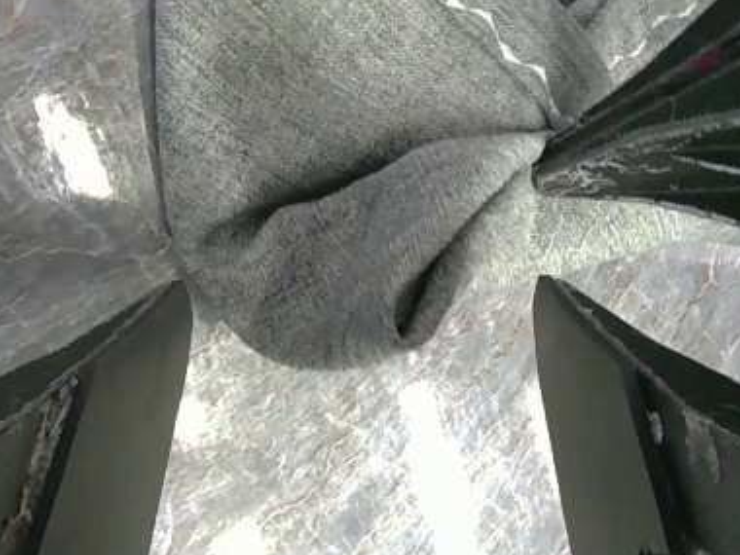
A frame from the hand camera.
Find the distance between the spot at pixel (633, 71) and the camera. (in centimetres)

24.0

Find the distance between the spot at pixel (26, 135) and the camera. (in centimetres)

13.9

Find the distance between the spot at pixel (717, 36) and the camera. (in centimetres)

16.5

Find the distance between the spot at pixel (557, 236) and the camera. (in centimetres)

21.9

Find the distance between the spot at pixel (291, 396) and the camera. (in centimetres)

19.1

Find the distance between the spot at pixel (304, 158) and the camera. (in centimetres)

17.7

